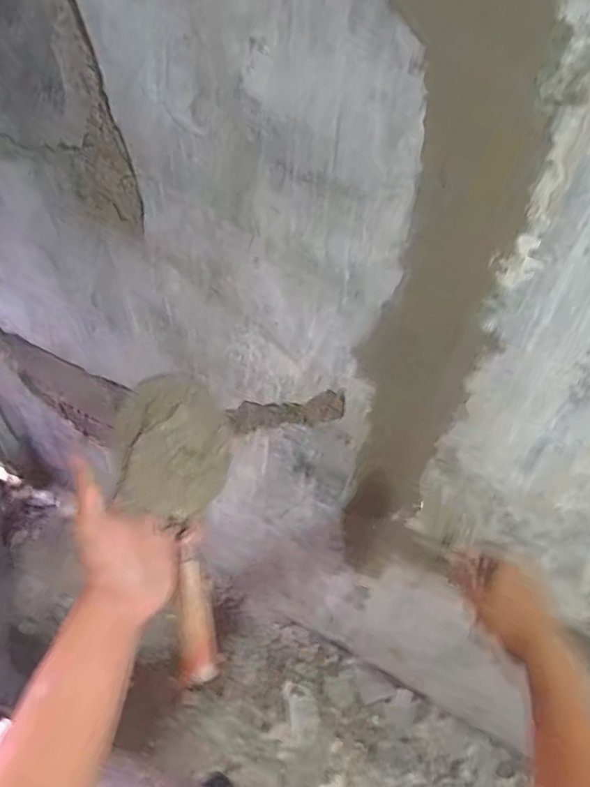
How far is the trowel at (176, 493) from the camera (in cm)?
46.4
